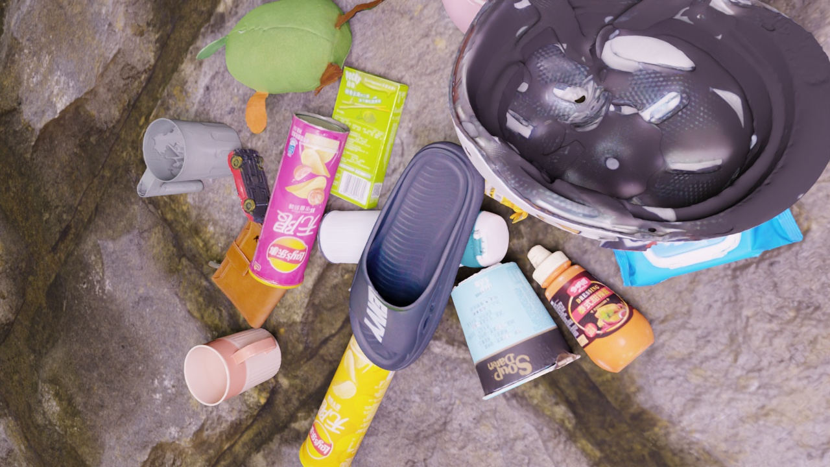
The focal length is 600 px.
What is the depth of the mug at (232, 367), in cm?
82.1
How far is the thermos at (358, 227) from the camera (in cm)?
68.9
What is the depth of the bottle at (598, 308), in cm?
60.8
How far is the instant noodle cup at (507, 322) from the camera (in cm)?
63.0
